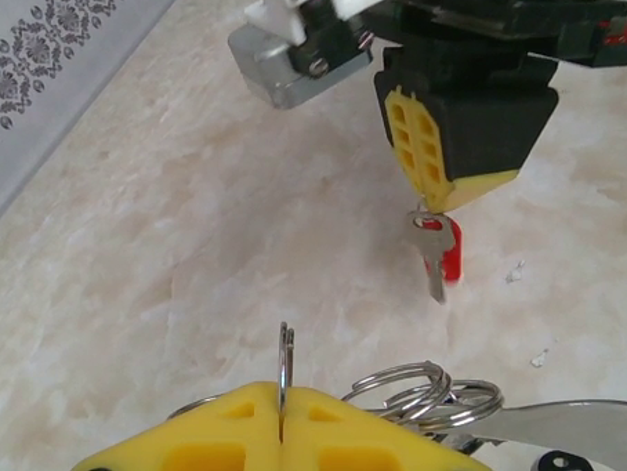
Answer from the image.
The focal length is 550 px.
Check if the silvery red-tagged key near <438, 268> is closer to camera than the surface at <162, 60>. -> Yes
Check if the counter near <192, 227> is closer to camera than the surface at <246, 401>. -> No
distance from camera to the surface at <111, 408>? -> 35.2 cm
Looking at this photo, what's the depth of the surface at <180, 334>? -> 36.9 cm
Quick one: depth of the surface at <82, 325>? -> 40.5 cm
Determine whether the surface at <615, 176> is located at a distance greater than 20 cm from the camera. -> Yes
